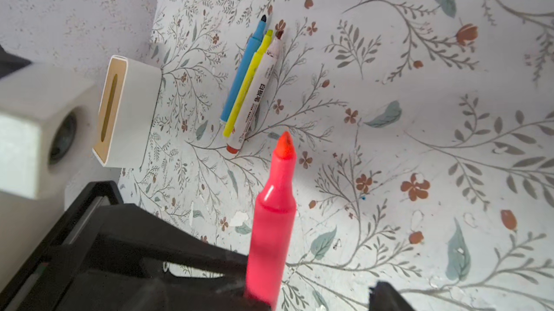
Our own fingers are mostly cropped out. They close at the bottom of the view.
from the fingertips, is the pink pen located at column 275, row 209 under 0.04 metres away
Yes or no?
yes
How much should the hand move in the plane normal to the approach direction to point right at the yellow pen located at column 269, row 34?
The alignment correction needed for the yellow pen located at column 269, row 34 in gripper coordinates is 0.5 centimetres right and 3.6 centimetres up.
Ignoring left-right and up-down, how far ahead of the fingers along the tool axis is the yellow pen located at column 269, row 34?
The forward offset of the yellow pen located at column 269, row 34 from the gripper's fingertips along the approach axis is 25.4 centimetres.
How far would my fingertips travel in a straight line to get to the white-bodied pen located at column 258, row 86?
The gap between the jaw tips and the white-bodied pen located at column 258, row 86 is about 22.6 centimetres.
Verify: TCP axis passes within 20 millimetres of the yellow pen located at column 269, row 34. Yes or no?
no
